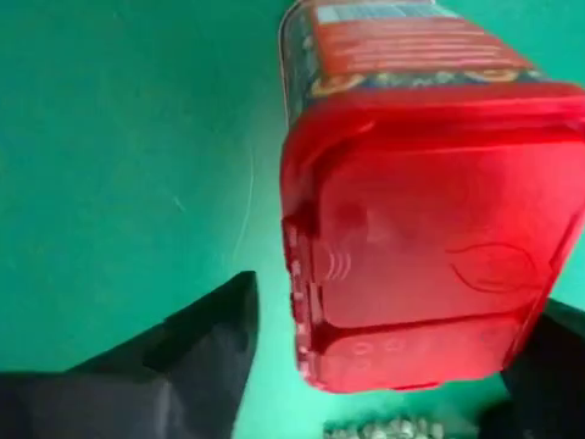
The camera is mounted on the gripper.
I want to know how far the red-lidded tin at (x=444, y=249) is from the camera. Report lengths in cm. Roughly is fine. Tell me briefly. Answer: Its depth is about 6 centimeters.
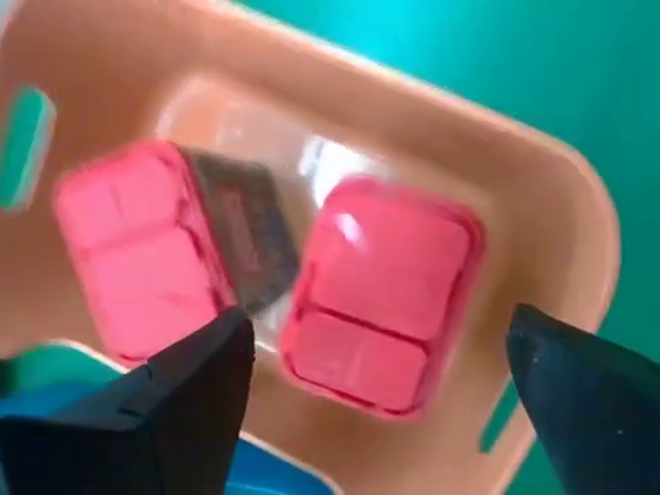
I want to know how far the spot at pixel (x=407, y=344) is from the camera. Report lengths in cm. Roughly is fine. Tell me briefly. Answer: Its depth is about 12 centimeters.
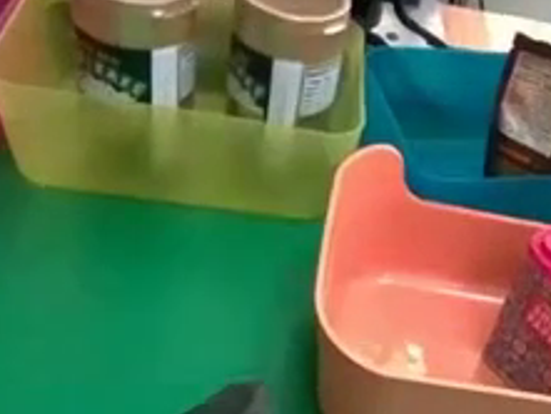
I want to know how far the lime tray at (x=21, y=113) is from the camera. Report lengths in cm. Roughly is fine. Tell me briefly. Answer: Its depth is about 43 centimeters.
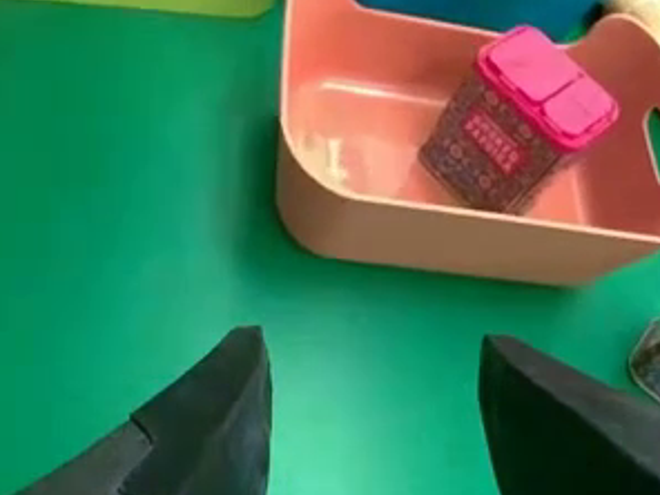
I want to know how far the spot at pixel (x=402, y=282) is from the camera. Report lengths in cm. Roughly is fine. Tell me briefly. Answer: Its depth is about 37 centimeters.
